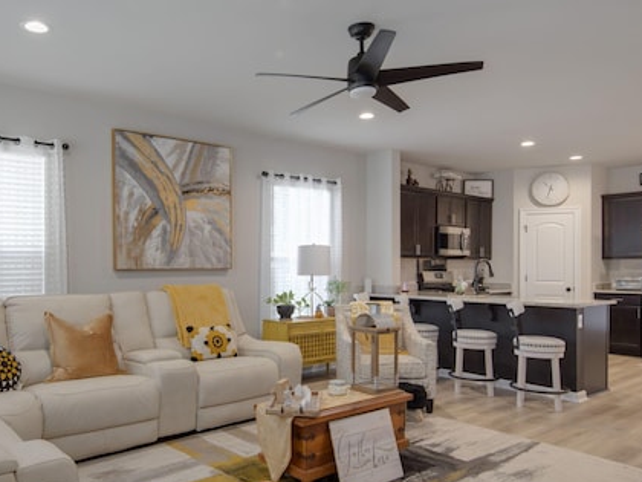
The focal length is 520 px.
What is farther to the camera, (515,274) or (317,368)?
(515,274)

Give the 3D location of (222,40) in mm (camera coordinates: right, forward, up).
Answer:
(-633, 3329, 1265)

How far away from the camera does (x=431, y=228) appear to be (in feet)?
24.6

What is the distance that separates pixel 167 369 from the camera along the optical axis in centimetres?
359

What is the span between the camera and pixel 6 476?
5.45ft

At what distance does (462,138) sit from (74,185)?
13.7ft

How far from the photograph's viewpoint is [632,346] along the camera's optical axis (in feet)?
24.2

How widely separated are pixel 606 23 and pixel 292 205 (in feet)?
11.3

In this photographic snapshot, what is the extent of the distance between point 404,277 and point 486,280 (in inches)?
66.3

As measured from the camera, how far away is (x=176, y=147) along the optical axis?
491cm

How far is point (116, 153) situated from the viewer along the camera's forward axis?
4.51 metres

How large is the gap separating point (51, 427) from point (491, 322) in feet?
14.2

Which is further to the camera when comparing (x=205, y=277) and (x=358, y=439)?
(x=205, y=277)

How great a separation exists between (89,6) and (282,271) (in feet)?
11.7

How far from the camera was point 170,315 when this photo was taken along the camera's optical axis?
4.40 m

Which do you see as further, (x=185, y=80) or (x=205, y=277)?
(x=205, y=277)

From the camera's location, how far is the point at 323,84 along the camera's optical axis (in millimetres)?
4192

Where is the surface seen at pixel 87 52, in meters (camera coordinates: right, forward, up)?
(-1.56, 3.40, 1.25)

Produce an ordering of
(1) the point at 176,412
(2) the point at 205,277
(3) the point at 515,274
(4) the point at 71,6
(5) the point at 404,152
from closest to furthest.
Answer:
(4) the point at 71,6 → (1) the point at 176,412 → (2) the point at 205,277 → (5) the point at 404,152 → (3) the point at 515,274

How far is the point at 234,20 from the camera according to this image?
10.1 feet

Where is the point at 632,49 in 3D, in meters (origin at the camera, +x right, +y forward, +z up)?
(2.01, 3.74, 1.24)

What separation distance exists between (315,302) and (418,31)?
11.7 feet

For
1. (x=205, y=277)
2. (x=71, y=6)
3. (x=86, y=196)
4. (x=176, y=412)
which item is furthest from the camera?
(x=205, y=277)
